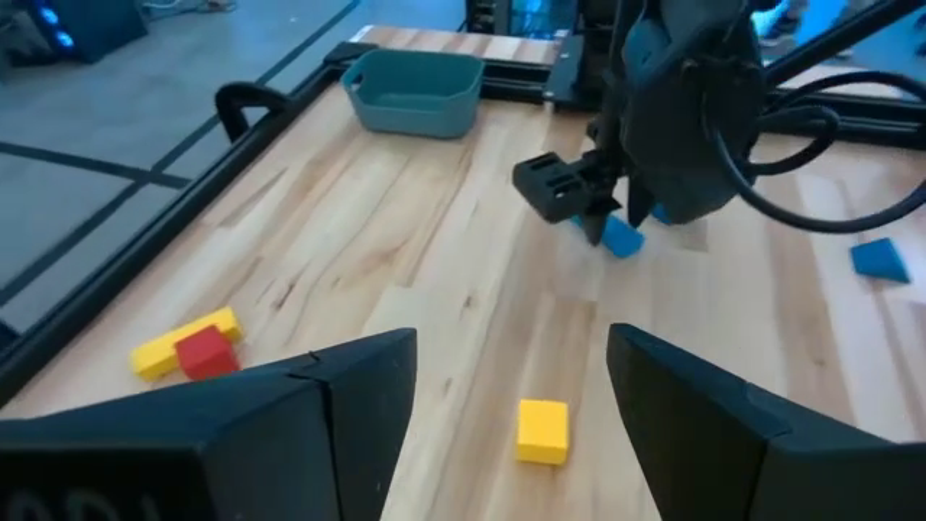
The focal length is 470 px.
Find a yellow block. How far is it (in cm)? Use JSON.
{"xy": [155, 362], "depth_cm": 34.4}
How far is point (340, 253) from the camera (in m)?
0.433
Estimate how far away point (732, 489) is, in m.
0.064
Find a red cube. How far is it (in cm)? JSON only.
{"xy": [207, 356], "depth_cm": 33.2}
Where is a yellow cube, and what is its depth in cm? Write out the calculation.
Location: (541, 414)
Opposite edges: (542, 401), (542, 462)
Size in pixels = 462 - 401 = 61 px
Actual size ≈ 3.7 cm
Distance = focal length · actual size / size in pixels = 470 · 3.7 / 61 = 28.5 cm
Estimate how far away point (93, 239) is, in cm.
170.8
